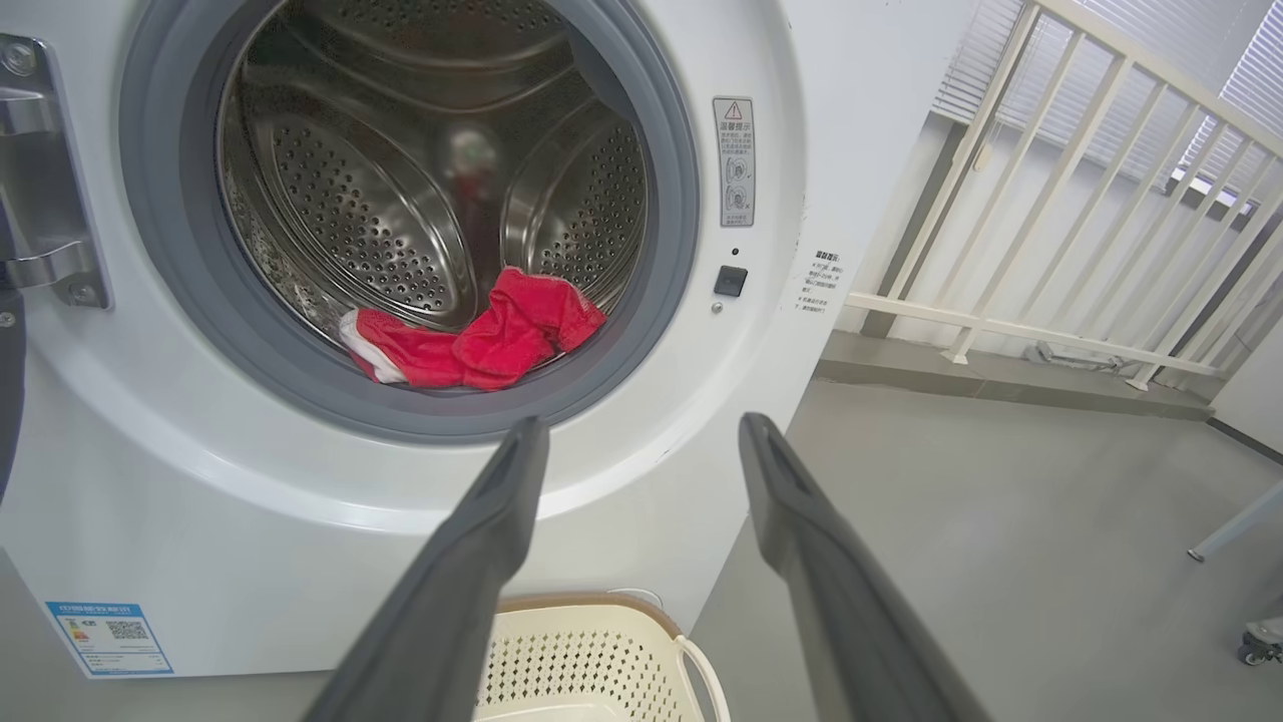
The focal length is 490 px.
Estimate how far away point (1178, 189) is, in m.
1.286
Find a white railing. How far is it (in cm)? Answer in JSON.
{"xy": [1120, 334], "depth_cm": 152.4}
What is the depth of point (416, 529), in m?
0.386
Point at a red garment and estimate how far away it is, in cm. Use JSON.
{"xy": [541, 319], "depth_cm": 41.5}
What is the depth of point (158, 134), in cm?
23.6
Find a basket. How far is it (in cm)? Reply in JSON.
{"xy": [589, 653], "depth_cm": 48.2}
